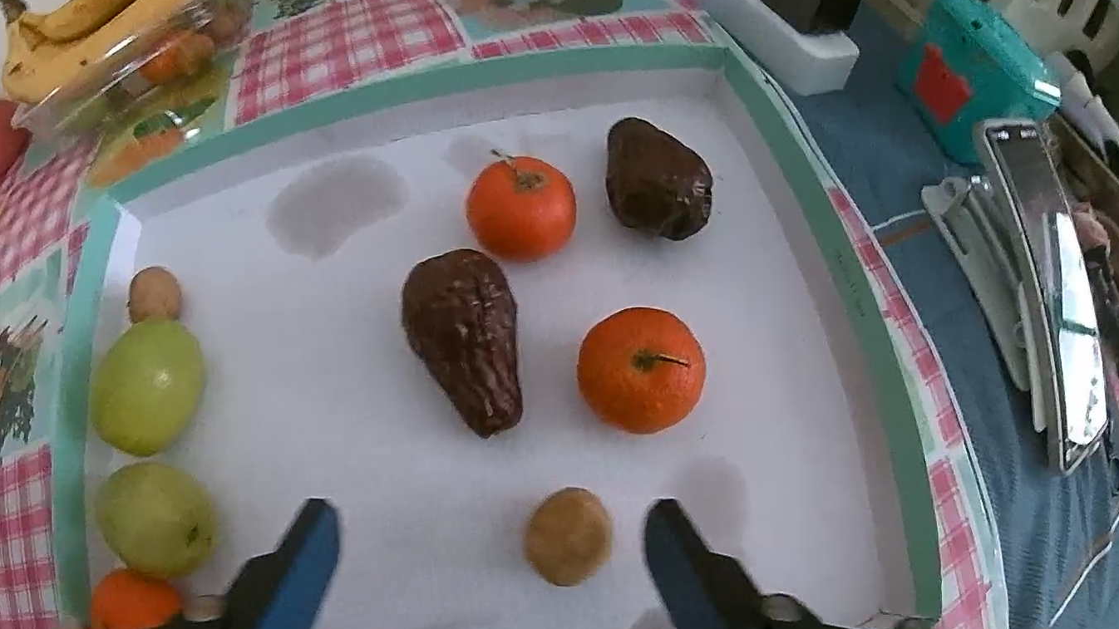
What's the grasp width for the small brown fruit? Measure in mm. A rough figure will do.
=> 26
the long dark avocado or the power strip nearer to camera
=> long dark avocado
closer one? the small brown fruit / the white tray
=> small brown fruit
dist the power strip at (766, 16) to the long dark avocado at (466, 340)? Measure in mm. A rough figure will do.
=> 240
